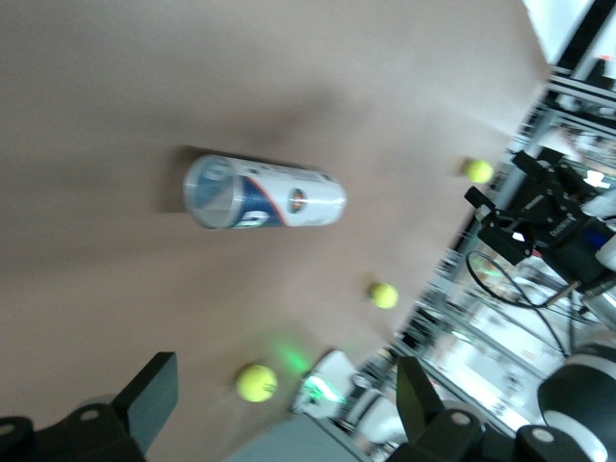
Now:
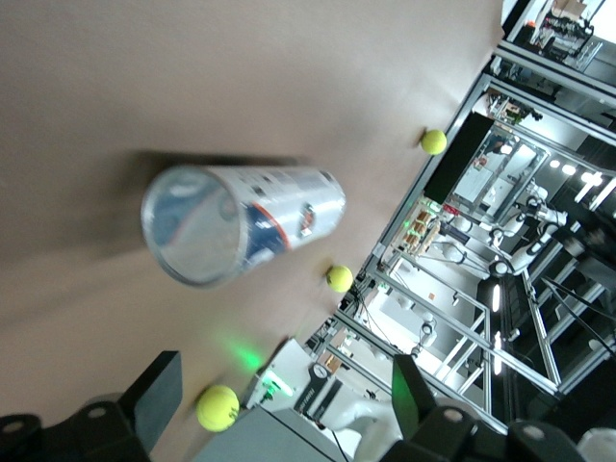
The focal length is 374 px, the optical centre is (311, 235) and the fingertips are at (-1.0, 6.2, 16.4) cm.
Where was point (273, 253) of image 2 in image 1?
[267, 219]
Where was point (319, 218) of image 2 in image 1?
[312, 205]
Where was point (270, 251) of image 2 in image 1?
[264, 216]
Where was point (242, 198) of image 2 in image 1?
[238, 173]
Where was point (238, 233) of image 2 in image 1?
[232, 194]
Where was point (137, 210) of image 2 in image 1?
[181, 180]
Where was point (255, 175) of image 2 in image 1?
[256, 164]
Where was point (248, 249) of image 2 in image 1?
[243, 208]
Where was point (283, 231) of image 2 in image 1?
[274, 204]
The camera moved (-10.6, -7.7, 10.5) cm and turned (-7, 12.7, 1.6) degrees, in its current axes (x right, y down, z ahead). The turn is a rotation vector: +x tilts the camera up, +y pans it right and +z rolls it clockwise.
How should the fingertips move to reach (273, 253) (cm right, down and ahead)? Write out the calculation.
In image 1: (267, 219)
Lens distortion: small
With the camera's turn undone = (267, 219) rotated by (7, -12.7, -1.6) degrees = (177, 173)
Disparity in x = 177 − 273 = -96 px
Pixels from centre = 177 − 311 = -134 px
Depth = (focal length × move right − pixels from centre × move ahead) ÷ disparity = (374 × (-10.6) − (-134) × 10.5) ÷ (-96) = (-3964.4 − (-1407)) ÷ (-96) = -2557.4 ÷ (-96) = 26.6 cm
Right of the camera = (x − centre x) × depth ÷ focal length = (273 − 311) × 26.6 ÷ 374 = -2.7 cm
Down from the camera = (y − centre y) × depth ÷ focal length = (253 − 235) × 26.6 ÷ 374 = 1.3 cm
Offset = (right, down, depth) − fingertips = (-2.7, 1.3, 26.6) − (-1.0, 6.2, 16.4) = (-1.7, -4.9, 10.2) cm
Between the fingers? no
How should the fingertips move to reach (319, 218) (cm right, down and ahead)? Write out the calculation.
In image 1: (312, 205)
Lens distortion: small
With the camera's turn undone = (312, 205) rotated by (7, -12.7, -1.6) degrees = (225, 158)
Disparity in x = 225 − 319 = -94 px
Pixels from centre = 225 − 311 = -86 px
Depth = (focal length × move right − pixels from centre × move ahead) ÷ disparity = (374 × (-10.6) − (-86) × 10.5) ÷ (-94) = (-3964.4 − (-903)) ÷ (-94) = -3061.4 ÷ (-94) = 32.6 cm
Right of the camera = (x − centre x) × depth ÷ focal length = (319 − 311) × 32.6 ÷ 374 = 0.7 cm
Down from the camera = (y − centre y) × depth ÷ focal length = (218 − 235) × 32.6 ÷ 374 = -1.5 cm
Offset = (right, down, depth) − fingertips = (0.7, -1.5, 32.6) − (-1.0, 6.2, 16.4) = (1.7, -7.7, 16.2) cm
Between the fingers? no
